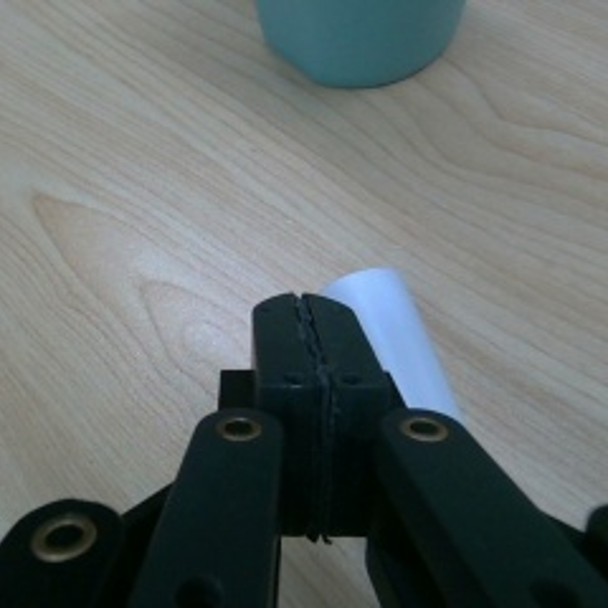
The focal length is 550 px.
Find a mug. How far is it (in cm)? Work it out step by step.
Location: (361, 39)
Edge pixels: (269, 44), (447, 44)
Span in the image = 447 - 269 = 178 px
Physical span ≈ 6.2 cm
Depth = focal length × physical span / span in the image = 550 × 6.2 / 178 = 19.2 cm
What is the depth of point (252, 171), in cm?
18.2
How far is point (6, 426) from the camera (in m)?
0.154
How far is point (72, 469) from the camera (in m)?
0.146
